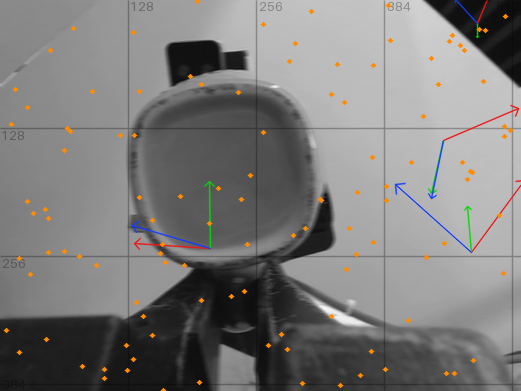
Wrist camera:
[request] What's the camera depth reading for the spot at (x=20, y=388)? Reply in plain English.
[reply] The z-distance from the camera to the spot at (x=20, y=388) is 2.9 cm.
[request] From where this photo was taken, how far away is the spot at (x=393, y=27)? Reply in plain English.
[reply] The camera sees the spot at (x=393, y=27) at a depth of 65.6 cm.
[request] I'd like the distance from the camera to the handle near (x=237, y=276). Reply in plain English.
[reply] The distance between the camera and the handle near (x=237, y=276) comes out to 10.5 cm.
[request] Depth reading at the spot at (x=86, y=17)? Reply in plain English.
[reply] From the lens, the spot at (x=86, y=17) is about 67.1 cm away.
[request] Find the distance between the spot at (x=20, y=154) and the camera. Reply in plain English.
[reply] The camera is separated from the spot at (x=20, y=154) by 64.5 cm.
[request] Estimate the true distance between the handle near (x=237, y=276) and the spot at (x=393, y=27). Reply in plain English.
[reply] The handle near (x=237, y=276) and the spot at (x=393, y=27) sit about 69.4 cm from each other.
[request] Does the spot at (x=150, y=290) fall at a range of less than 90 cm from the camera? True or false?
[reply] true
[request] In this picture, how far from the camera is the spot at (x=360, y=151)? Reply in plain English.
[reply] Measured from the camera, the spot at (x=360, y=151) is 63.7 cm away.
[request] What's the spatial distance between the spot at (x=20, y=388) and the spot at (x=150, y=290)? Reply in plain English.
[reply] Going straight from the spot at (x=20, y=388) to the spot at (x=150, y=290) covers 63.0 cm.
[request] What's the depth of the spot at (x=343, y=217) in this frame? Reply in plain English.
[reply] As far as I can tell, the spot at (x=343, y=217) is 62.5 cm from the camera.
